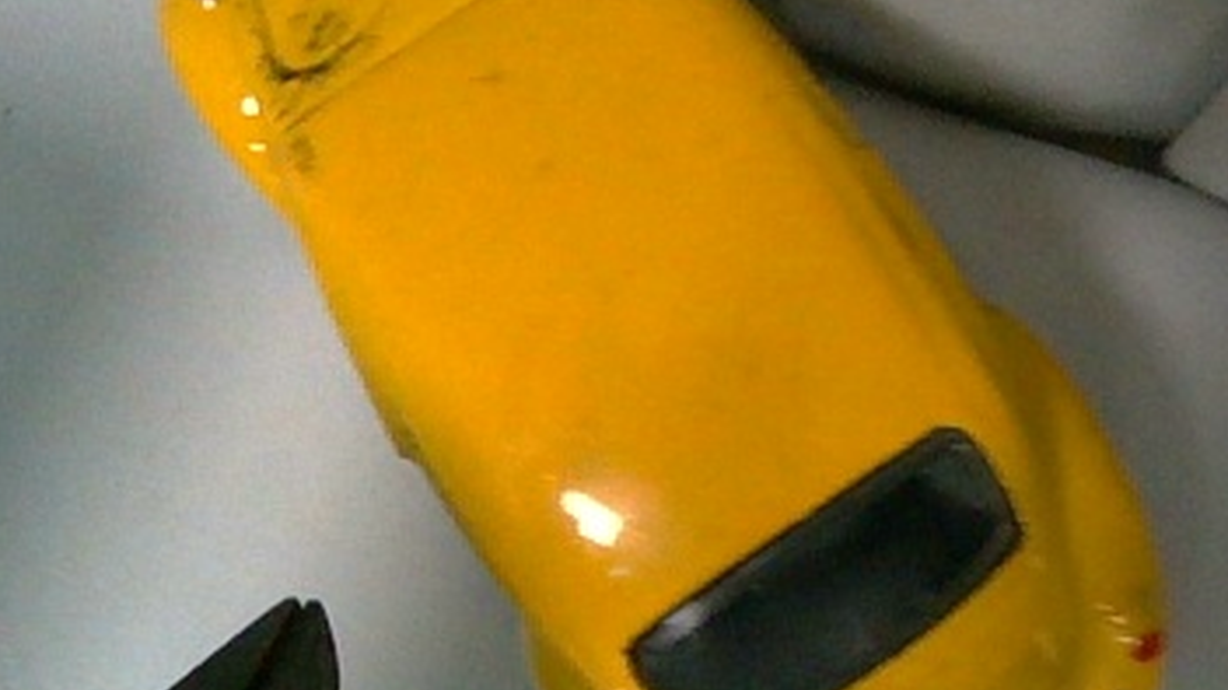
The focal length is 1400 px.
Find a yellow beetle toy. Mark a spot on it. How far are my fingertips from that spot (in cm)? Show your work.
Where the fingertips would meet: pixel (869, 612), depth ≈ 10.2 cm
Yellow beetle toy: pixel (683, 404), depth ≈ 8.9 cm
Ahead = object depth - fingertip depth = 8.9 - 10.2 = -1.3 cm
Right of the fingertips ≈ -1.3 cm
Down from the fingertips ≈ -1.6 cm
Distance = √(ahead² + right² + down²) = √((-1.3)² + (-1.3)² + (-1.6)²) = 2.4 cm
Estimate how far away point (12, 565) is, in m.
0.141
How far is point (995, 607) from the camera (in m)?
0.088
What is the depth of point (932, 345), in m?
0.089
